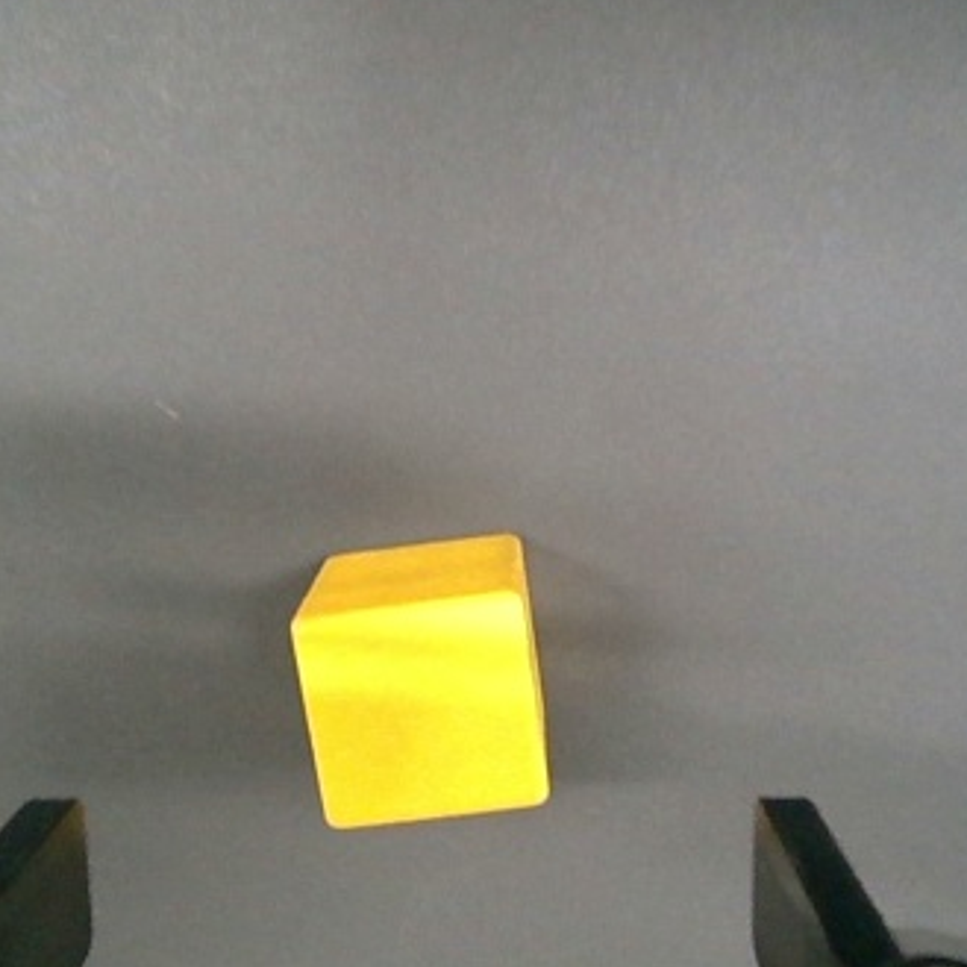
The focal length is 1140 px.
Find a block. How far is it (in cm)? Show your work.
Pixel: (421, 683)
Edges: (300, 698), (539, 667)
Apparent span = sqrt((539 - 300)**2 + (698 - 667)**2) = 241 px
True span ~ 5.1 cm
Distance = focal length * true span / apparent span = 1140 * 5.1 / 241 = 24.1 cm
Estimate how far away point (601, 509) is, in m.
0.287
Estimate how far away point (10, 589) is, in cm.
29.3
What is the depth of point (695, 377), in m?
0.281
